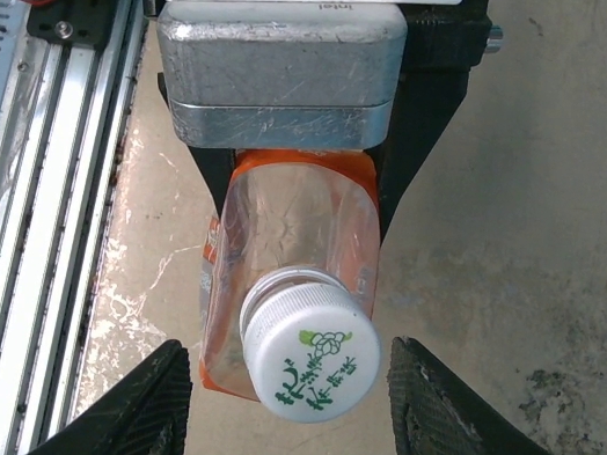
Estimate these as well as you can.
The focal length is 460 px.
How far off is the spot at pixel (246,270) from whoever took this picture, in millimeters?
153 millimeters
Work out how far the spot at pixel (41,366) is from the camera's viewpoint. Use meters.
0.366 meters
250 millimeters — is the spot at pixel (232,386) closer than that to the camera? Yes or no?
yes
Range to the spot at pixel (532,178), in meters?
0.422 meters
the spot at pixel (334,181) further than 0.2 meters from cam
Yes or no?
no
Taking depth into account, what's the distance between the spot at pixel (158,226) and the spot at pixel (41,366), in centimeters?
14.8 centimeters
